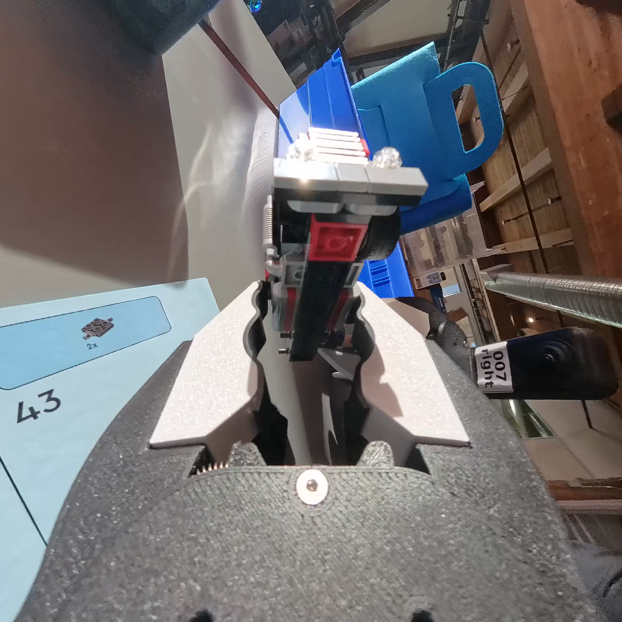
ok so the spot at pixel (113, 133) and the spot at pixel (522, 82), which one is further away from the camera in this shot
spot at pixel (522, 82)
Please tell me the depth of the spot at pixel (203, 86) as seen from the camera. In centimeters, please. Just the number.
20.7
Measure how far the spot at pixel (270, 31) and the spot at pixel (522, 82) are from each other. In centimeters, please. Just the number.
366.7
